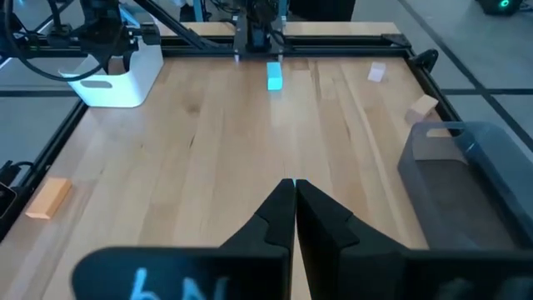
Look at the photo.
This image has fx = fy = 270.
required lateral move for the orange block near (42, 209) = Left
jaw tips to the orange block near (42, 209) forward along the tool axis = 23.4 cm
